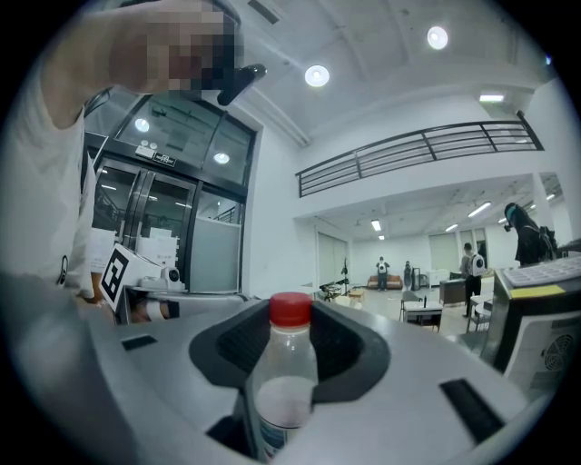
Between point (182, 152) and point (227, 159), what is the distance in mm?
925

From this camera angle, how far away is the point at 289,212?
10.815 ft

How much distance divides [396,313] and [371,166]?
3.911m

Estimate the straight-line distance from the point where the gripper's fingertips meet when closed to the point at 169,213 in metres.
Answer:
2.373

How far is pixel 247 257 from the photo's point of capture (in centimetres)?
236.1

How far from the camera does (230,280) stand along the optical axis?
2281 mm

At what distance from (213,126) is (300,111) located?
88.37 inches

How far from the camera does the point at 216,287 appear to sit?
2.067m

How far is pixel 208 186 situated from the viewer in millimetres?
2108

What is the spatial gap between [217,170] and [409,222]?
5797 mm

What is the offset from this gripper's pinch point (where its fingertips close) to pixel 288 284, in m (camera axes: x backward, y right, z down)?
(-2.882, -0.108, 1.123)

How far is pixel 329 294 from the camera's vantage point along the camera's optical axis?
3937mm

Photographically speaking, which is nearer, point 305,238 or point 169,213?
point 169,213

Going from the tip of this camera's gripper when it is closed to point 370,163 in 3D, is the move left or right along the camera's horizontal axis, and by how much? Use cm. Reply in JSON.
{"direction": "right", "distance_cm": 166.8}

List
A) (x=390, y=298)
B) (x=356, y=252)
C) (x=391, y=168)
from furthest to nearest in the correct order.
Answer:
(x=356, y=252) → (x=390, y=298) → (x=391, y=168)

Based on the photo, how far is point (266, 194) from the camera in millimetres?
2797

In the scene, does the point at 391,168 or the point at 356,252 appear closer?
the point at 391,168

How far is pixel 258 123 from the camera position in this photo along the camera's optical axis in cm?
283.1

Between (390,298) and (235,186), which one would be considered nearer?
(235,186)

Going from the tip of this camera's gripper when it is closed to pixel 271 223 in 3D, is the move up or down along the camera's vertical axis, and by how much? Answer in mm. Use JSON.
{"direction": "up", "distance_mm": 247}

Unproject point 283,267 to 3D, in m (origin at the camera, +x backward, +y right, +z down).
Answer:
(-2.954, -0.212, 0.761)

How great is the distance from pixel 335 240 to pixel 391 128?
4.468m

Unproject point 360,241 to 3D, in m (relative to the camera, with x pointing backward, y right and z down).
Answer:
(-6.841, 3.611, 0.428)

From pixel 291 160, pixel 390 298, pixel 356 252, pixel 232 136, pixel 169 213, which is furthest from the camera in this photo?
pixel 356 252

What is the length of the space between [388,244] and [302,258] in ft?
16.882

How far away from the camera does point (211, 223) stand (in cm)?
215.2

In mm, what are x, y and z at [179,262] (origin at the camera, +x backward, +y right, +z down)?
(-1639, -1677, 425)
